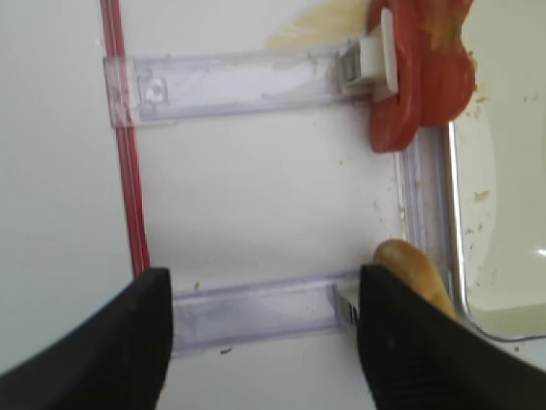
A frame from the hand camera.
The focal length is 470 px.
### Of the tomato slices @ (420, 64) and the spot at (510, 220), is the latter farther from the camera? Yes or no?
Yes

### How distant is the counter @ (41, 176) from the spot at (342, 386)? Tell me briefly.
Somewhere around 22.0 cm.

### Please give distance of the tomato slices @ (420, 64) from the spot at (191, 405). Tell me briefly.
Estimated: 23.5 cm.

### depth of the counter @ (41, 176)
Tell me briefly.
Roughly 26.9 cm.

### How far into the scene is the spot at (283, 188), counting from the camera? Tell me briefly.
Maybe 28.3 cm.

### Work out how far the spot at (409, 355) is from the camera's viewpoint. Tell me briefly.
Somewhere near 8.7 cm.

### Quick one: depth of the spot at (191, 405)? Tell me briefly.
Somewhere near 29.1 cm.

